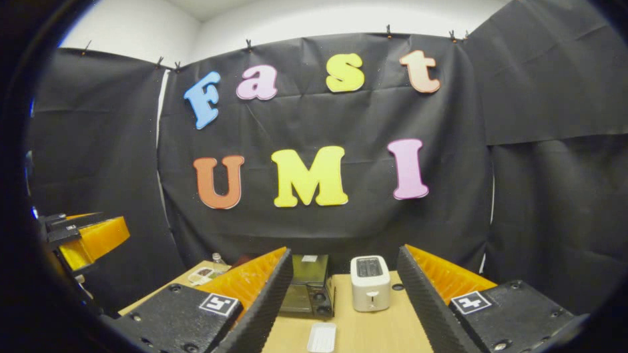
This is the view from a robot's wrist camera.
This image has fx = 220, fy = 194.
Query: Camera-to-small bottle near 216,258 range?
[A] 15.7 inches
[B] 27.4 inches
[C] 47.8 inches
[D] 9.0 inches
Result: [B]
Query: How much further from the camera does the spot at pixel 285,66 appear to be than the spot at pixel 213,273?
[A] 10.6 inches
[B] 5.9 inches
Result: [B]
Query: How far off is the oven near 307,291 from whoever took this picture?
[A] 21.1 inches
[B] 40.4 inches
[C] 77.5 inches
[D] 148.5 inches
Result: [A]
Query: Of the white toaster near 370,281 and the spot at pixel 193,107, which one is farther from the camera?
[A] the white toaster near 370,281
[B] the spot at pixel 193,107
Result: [B]
